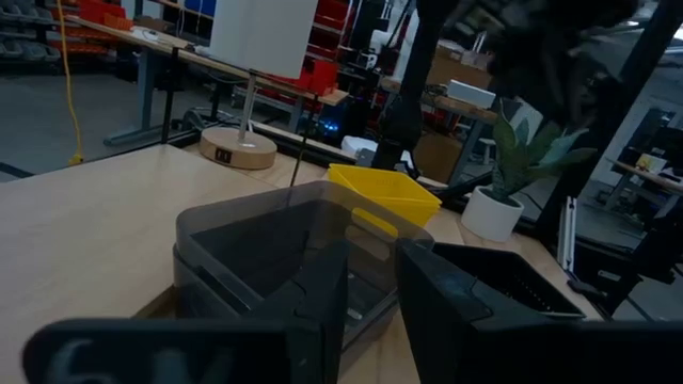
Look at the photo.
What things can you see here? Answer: A wooden table with grey see-through bins, a yellow bin, a black tray, a potted plant and a lamp with a round wooden base, with a workshop behind.
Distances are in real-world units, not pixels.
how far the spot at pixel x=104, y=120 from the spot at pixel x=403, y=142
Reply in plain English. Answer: About 3.015 m, straight-line.
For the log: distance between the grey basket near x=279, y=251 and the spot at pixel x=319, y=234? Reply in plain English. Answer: Best guess: 0.065 m.
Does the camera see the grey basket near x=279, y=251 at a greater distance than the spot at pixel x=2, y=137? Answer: No
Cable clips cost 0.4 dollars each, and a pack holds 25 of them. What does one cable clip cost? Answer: One cable clip costs 0.4 dollars.
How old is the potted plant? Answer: Can't tell from a photo.
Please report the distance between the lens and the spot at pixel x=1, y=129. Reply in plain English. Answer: Roughly 2.295 m.
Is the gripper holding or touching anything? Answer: It seems to be at the grey bin's edge, but a firm grip isn't clear.
